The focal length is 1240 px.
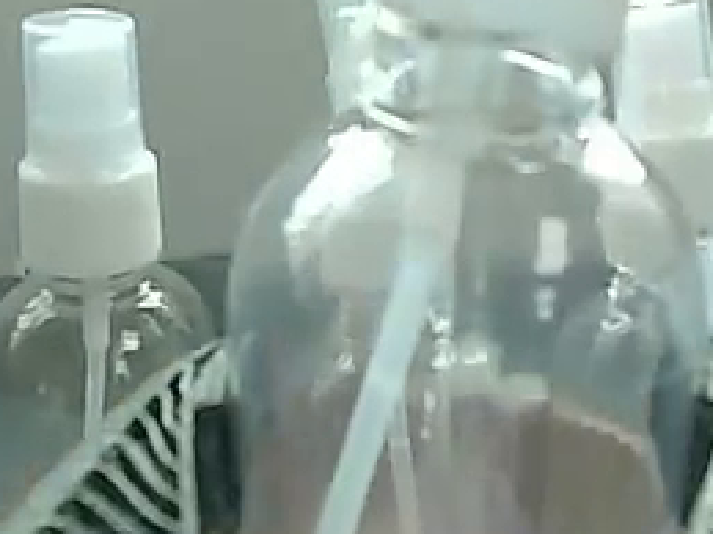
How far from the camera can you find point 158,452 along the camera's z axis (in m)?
0.112

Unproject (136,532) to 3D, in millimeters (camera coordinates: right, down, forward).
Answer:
(-17, 20, 102)

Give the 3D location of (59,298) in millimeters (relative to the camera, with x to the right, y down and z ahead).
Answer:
(-48, 5, 212)

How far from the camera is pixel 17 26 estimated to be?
16.25 inches

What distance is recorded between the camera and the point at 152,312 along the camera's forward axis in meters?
0.217

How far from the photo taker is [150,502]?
4.17 inches

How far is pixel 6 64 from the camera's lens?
0.418m

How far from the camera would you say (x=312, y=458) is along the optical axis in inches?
4.48

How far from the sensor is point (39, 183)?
8.09 inches

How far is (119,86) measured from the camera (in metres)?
0.204

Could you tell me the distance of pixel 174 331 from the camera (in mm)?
219
